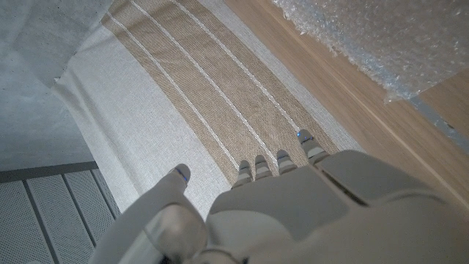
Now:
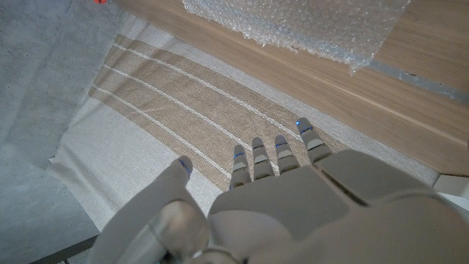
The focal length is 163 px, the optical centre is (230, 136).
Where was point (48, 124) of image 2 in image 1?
[56, 42]
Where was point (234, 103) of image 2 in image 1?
[251, 82]
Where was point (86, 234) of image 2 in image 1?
[83, 157]
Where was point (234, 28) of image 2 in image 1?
[275, 1]
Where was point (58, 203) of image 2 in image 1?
[60, 123]
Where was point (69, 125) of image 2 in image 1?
[78, 49]
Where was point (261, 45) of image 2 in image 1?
[300, 32]
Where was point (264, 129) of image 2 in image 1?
[274, 118]
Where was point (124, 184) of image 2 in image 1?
[125, 127]
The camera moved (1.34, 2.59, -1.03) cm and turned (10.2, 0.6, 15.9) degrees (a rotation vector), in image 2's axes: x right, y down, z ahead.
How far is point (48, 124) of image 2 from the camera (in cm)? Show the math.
Match in image 1: (56, 42)
Lens distortion: small, but non-square pixels can throw off triangulation
Depth ≈ 79.2 cm
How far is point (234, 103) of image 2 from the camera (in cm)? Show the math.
Match in image 1: (251, 82)
Lens distortion: small
Corrected for the turn = (251, 82) rotated by (-10.2, -0.6, -15.9) degrees = (237, 109)
Disparity in y = 109 − 103 = 6 px, too small to triangulate
Depth ≈ 56.9 cm
